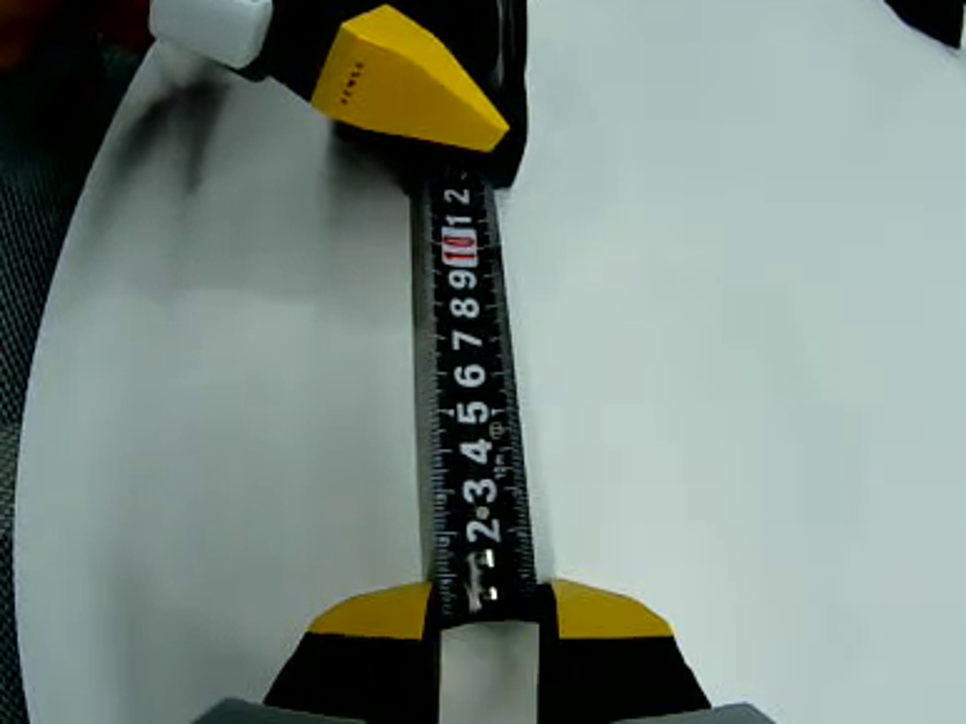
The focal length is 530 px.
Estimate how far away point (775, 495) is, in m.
0.13
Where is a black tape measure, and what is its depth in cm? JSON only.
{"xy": [480, 570], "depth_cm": 10.8}
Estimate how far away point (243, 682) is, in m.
0.11
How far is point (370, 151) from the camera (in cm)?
18.2
